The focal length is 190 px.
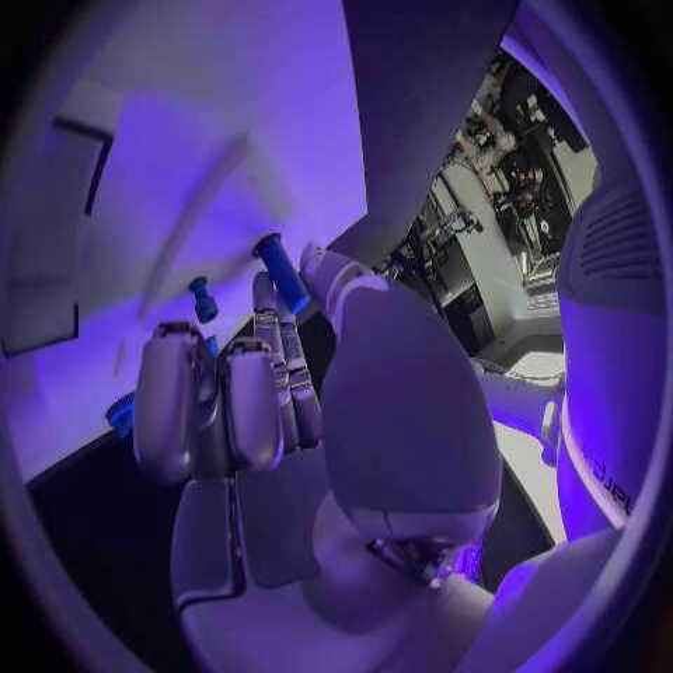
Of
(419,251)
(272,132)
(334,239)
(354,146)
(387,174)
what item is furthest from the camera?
(419,251)

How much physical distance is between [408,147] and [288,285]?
5.67 inches

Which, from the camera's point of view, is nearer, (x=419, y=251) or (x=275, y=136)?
(x=275, y=136)

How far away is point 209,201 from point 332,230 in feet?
0.449

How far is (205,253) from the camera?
84mm

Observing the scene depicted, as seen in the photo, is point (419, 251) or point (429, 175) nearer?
point (429, 175)

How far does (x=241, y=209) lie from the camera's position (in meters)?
0.081

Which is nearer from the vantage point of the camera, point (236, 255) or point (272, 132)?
point (272, 132)

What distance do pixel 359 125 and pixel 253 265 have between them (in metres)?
0.105

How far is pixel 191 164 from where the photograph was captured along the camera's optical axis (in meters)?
0.046

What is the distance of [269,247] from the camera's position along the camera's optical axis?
11.2 centimetres

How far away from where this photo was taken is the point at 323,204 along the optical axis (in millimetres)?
131

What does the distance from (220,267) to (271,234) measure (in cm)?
3.8

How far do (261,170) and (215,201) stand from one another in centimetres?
2.4

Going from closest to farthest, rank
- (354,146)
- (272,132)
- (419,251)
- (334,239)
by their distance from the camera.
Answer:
(272,132), (354,146), (334,239), (419,251)

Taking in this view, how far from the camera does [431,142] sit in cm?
13.4

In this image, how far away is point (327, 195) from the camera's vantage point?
0.125 metres

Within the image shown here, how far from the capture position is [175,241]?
0.214ft

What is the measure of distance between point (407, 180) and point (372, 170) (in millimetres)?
87

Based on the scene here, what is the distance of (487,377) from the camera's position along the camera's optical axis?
0.364 meters

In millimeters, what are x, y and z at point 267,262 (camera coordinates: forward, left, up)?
(114, 42, 37)

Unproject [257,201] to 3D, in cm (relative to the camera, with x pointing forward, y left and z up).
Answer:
(8.5, 3.9, 5.6)

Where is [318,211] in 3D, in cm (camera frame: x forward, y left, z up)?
(13.5, 1.1, 7.8)
